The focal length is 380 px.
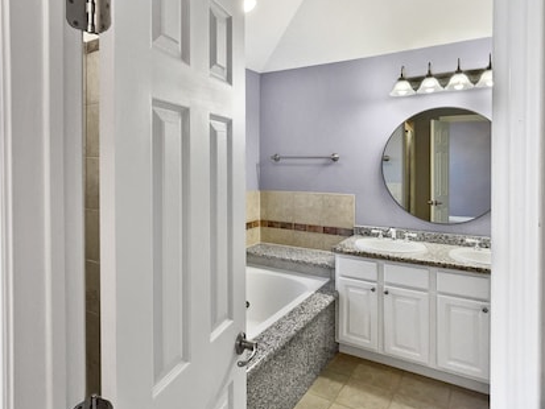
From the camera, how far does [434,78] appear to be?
2.94 meters

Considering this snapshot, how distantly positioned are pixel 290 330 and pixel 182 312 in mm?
1446

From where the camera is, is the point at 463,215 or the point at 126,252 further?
the point at 463,215

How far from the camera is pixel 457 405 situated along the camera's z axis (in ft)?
7.65

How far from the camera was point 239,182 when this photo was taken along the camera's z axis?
1.15 meters

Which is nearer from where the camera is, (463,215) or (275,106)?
(463,215)

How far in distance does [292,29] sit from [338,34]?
0.37m

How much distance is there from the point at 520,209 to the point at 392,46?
313cm

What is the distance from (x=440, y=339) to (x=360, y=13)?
232 centimetres

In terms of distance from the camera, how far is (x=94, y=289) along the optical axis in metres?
1.24

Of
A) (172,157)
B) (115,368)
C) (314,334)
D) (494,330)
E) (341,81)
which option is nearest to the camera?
(494,330)

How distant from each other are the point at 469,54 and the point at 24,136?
309 cm

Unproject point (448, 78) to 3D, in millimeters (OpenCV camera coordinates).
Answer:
(1295, -936, 2952)

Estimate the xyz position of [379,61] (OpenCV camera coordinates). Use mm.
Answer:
(854, -1160, 3177)

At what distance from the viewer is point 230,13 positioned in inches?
43.5

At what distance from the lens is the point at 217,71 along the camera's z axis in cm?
104

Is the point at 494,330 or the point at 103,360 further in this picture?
the point at 103,360

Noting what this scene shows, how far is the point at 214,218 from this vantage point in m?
1.02

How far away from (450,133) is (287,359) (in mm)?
2050

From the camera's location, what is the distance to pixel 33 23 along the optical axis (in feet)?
1.94

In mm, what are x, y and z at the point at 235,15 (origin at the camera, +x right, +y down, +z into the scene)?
(-115, -564, 1136)

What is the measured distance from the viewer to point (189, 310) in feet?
2.94

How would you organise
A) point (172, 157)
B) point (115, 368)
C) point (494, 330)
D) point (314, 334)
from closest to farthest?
1. point (494, 330)
2. point (115, 368)
3. point (172, 157)
4. point (314, 334)
